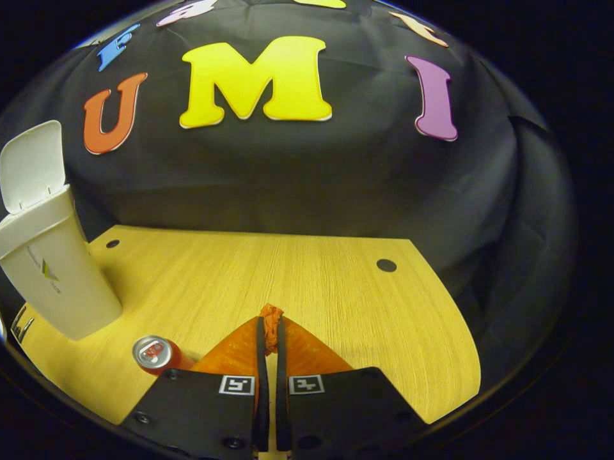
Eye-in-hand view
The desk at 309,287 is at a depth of 431 millimeters.
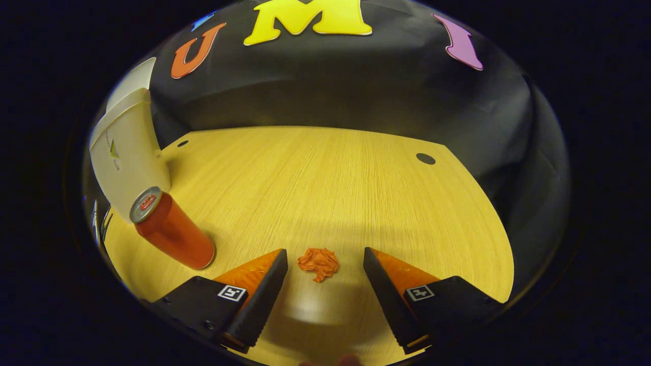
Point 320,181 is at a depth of 294 millimeters.
